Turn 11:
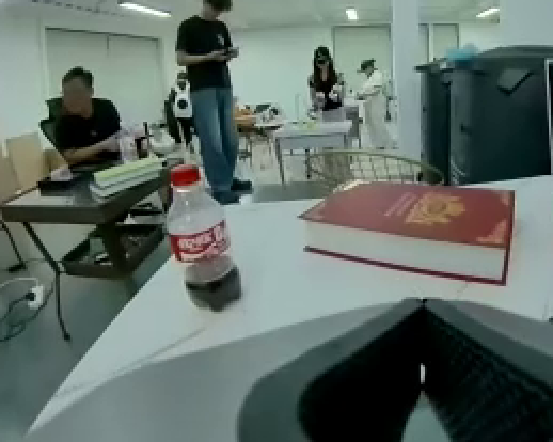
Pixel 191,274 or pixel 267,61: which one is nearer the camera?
pixel 191,274
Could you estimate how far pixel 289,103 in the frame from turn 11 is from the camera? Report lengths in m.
5.59m
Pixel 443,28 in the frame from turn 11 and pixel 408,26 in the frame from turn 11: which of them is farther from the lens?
pixel 443,28 in the frame from turn 11
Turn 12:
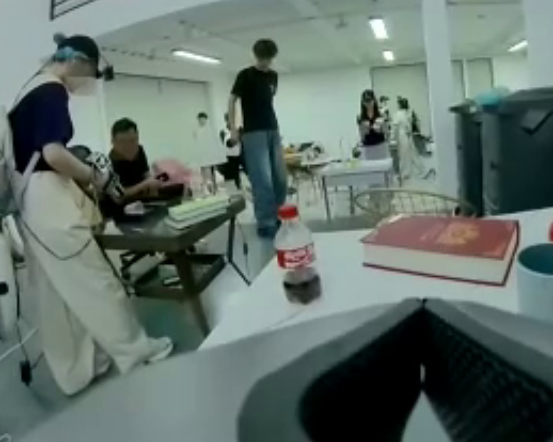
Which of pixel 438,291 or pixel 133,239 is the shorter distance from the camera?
pixel 438,291
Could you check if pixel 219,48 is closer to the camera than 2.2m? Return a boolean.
false
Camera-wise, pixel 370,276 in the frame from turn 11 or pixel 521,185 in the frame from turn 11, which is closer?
pixel 370,276 in the frame from turn 11
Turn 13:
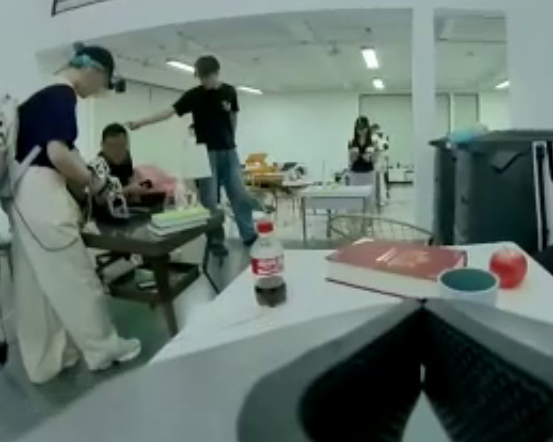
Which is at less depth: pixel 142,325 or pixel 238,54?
pixel 142,325
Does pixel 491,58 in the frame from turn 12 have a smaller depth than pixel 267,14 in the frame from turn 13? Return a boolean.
false
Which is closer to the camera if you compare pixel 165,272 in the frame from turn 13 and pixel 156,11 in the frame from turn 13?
pixel 165,272 in the frame from turn 13
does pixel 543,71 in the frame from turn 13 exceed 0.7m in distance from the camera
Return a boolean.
true
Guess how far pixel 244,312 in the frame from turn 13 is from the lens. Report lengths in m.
0.67m
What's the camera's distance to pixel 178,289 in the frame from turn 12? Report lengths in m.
1.67m
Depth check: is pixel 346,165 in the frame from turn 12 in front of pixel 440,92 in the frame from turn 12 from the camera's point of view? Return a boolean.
false
